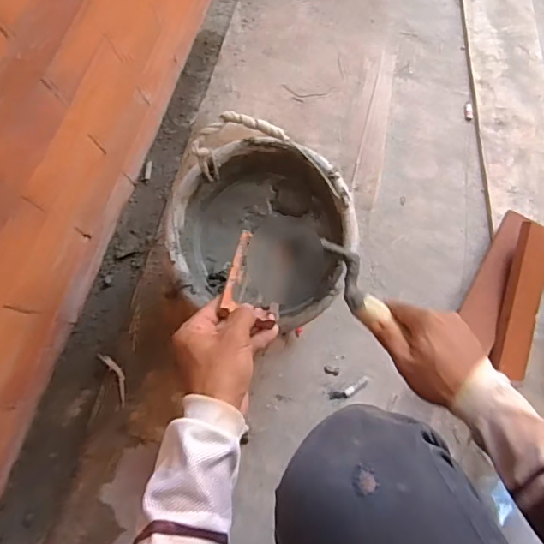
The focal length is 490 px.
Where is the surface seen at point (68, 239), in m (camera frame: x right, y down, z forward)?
(-0.271, -0.056, 0.726)

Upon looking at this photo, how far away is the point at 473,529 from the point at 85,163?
0.613 metres

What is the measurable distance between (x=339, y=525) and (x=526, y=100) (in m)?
0.792

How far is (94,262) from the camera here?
0.825 metres

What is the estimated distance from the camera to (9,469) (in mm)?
789

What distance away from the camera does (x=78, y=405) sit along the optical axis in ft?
2.670

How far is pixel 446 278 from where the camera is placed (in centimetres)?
76.7

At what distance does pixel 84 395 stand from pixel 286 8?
2.479 ft

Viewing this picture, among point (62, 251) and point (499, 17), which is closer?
point (62, 251)

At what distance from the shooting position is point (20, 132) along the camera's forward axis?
0.562m

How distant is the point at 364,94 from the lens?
844 millimetres

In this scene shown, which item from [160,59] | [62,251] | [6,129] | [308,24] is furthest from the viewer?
[308,24]

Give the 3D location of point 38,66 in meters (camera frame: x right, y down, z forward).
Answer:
(-0.252, -0.232, 0.551)

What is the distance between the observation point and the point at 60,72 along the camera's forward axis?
586mm

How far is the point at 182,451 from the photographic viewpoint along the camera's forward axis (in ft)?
1.401

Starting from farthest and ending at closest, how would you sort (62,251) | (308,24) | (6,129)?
(308,24), (62,251), (6,129)

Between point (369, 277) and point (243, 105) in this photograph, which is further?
point (243, 105)

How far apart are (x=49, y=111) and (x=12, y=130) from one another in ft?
0.180

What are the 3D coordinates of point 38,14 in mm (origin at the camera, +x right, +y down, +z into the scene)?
(-246, -279, 522)

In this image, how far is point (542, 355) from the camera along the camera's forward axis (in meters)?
0.716

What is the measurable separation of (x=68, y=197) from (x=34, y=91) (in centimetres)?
16.1

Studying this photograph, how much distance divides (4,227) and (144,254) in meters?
0.259
